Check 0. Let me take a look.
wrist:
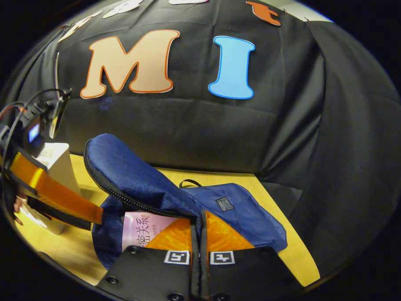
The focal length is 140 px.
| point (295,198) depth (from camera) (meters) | 0.59 |
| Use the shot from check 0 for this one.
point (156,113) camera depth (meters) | 0.45 |
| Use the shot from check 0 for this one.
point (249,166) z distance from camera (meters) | 0.56 |
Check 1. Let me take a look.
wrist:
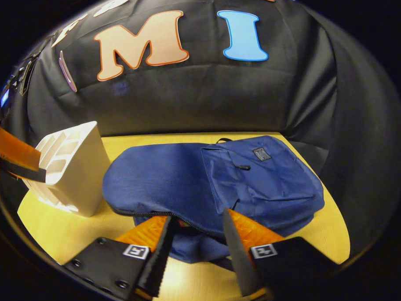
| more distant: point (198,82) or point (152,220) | point (198,82) |
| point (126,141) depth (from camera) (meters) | 0.55 |
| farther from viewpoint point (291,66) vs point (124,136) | point (124,136) |
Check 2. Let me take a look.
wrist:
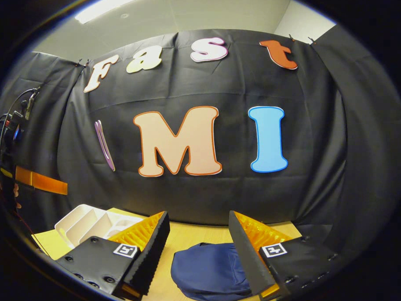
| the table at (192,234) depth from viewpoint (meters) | 0.53 |
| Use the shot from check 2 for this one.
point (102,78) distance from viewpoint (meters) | 0.61 |
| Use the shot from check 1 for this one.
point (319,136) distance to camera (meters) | 0.52 |
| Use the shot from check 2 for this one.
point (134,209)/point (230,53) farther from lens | point (134,209) |
